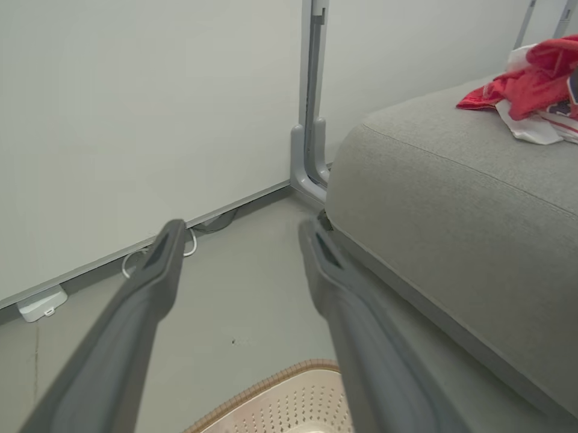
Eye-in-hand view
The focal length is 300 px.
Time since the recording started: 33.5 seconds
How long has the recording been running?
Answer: The recording has been running for 33.5 seconds.
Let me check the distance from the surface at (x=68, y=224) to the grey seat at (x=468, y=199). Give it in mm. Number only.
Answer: 687
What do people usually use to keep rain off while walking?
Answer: An umbrella
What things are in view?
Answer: Grey padded seat, red and white fabric, white panels, grey posts, white cable, perforated basket, gripper fingers
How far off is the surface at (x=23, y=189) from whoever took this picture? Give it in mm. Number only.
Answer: 455
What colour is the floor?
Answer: Grey
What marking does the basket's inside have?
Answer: Rows of small holes
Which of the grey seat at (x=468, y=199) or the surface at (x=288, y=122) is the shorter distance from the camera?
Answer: grey seat at (x=468, y=199)
